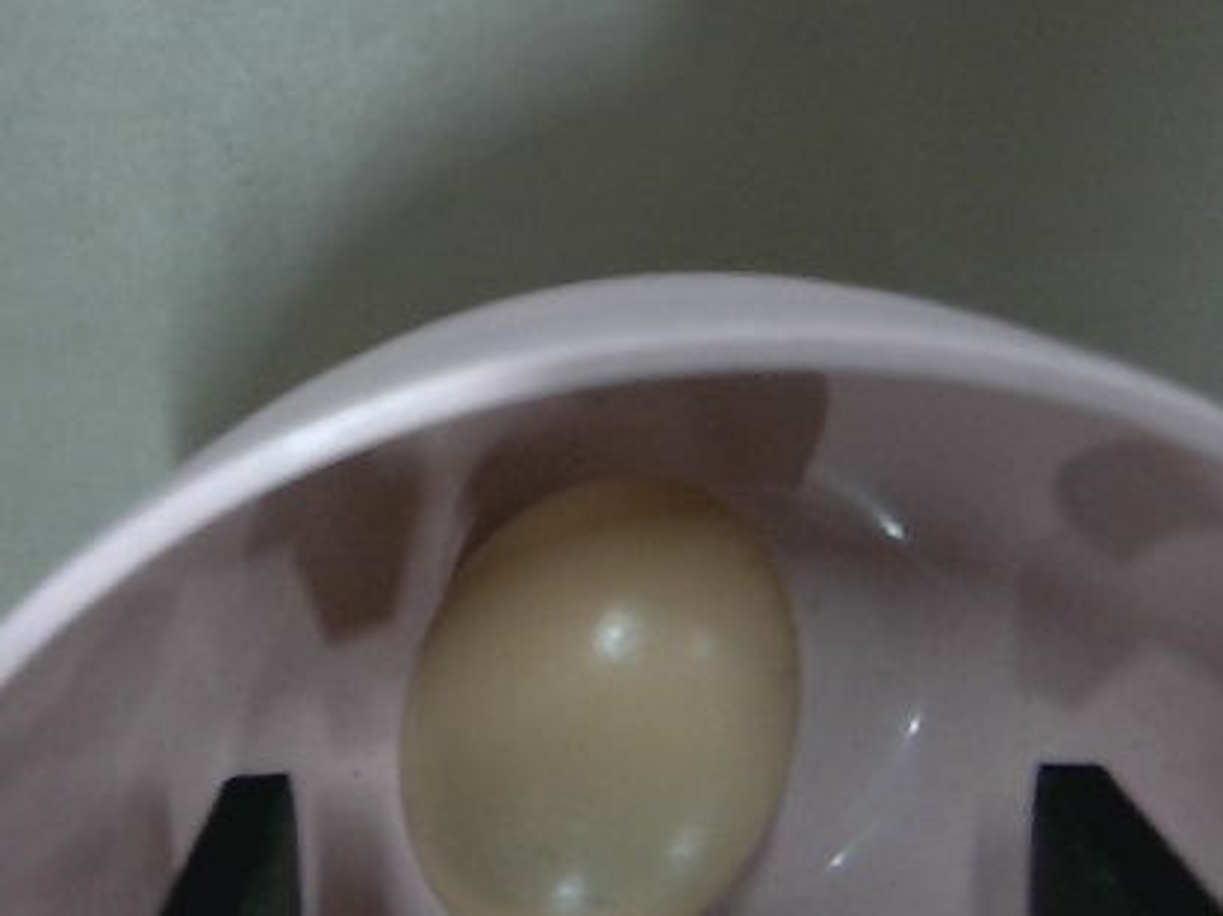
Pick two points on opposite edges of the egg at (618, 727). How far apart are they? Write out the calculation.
Actual size ≈ 4.2 cm
Opposite edges: (408, 697), (787, 751)
Size in the image = √((787 - 408)² + (751 - 697)²) = 383 px
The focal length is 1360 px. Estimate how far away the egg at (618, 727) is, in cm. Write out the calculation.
Depth = focal length × actual size / size in the image = 1360 × 4.2 / 383 = 14.9 cm
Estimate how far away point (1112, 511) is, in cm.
13.8
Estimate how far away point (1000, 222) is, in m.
0.16
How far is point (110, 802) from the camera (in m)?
0.14
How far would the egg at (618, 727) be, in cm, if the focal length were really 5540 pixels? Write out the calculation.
Depth = focal length × actual size / size in the image = 5540 × 4.2 / 383 = 60.8 cm
